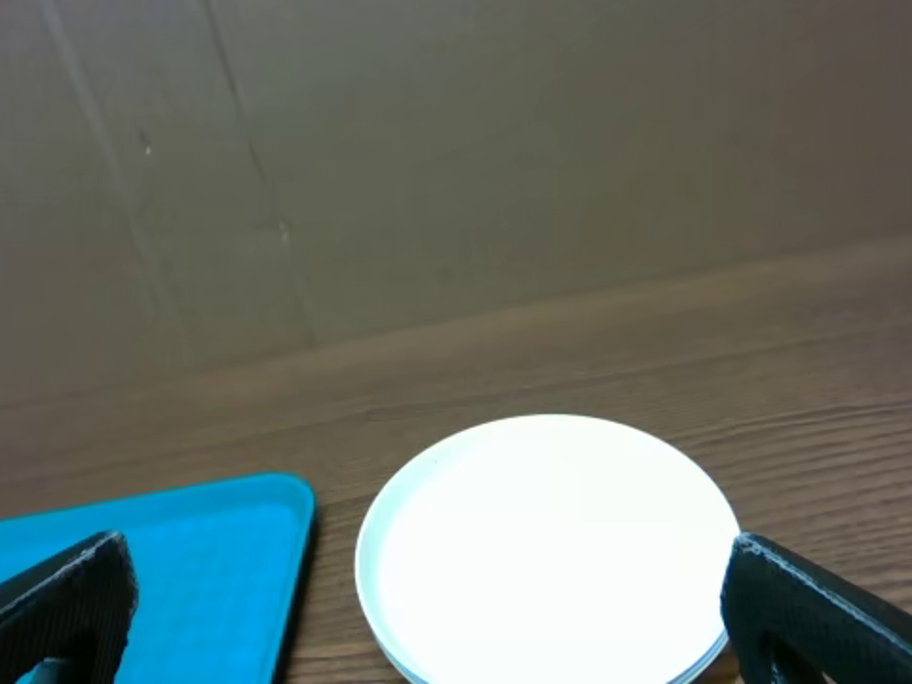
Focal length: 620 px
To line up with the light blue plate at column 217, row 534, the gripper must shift left.
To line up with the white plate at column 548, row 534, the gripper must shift right.
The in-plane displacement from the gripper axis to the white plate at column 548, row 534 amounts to 6.5 cm to the right and 16.4 cm down.
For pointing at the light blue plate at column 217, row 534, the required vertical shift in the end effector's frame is down.
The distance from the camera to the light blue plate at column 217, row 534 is 40.5 cm.
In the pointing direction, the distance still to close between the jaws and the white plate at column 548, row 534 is 18.9 cm.
